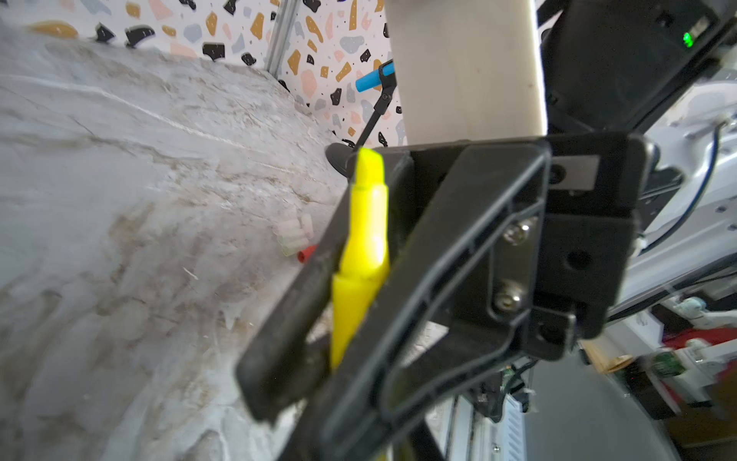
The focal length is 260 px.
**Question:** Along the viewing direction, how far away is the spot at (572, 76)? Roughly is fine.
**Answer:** Estimated at 5in.

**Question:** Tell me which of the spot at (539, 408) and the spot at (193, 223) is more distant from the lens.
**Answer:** The spot at (539, 408) sits farther back.

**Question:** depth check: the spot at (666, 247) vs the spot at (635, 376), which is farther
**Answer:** The farther one is the spot at (635, 376).

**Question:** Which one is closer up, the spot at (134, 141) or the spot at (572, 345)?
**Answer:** The spot at (572, 345) is closest.

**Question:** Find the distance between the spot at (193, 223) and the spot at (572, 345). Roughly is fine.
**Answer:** Somewhere around 13in.

